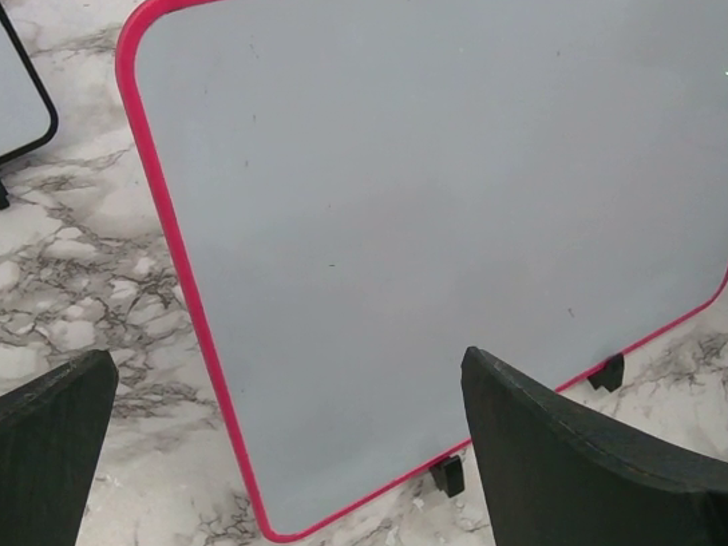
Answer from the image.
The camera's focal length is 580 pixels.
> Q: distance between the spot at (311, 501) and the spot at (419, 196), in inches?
7.3 in
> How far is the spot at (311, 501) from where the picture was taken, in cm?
33.3 cm
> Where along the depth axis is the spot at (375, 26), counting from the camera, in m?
0.231 m
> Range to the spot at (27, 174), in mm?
426 mm
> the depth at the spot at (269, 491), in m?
0.311 m
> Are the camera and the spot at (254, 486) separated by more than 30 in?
no
